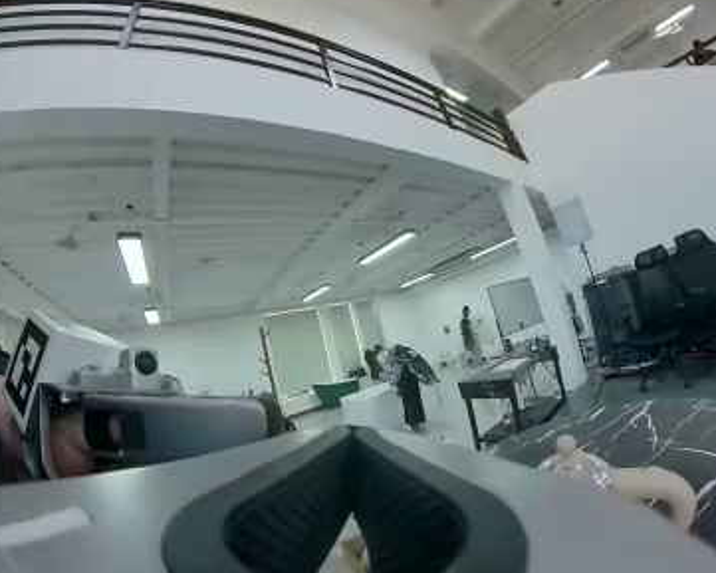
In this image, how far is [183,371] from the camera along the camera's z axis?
18.330 feet

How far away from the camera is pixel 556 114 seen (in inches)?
133.04

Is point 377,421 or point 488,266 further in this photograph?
point 488,266

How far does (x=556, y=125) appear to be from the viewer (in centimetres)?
341.3

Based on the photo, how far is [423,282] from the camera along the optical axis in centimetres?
681.9

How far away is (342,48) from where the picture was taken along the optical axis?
95.13 inches

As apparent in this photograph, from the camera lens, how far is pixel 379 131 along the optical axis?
2099mm

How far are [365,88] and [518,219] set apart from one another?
7.286ft

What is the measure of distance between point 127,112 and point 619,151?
472.3 centimetres

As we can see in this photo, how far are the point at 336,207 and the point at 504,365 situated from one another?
2.43 m

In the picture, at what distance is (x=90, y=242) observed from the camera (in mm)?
2401

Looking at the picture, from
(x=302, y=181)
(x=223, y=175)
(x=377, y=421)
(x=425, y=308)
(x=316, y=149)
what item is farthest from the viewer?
(x=425, y=308)

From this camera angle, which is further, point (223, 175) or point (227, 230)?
point (227, 230)

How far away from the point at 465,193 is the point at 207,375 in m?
5.94

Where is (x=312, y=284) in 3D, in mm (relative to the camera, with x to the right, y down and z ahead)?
(-920, -40, 5983)

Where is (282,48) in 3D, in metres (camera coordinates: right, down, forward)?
(-0.633, -1.980, 2.067)

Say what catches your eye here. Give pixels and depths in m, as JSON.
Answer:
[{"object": "kettle", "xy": [605, 476], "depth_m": 0.241}]

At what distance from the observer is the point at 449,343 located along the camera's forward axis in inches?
254.13
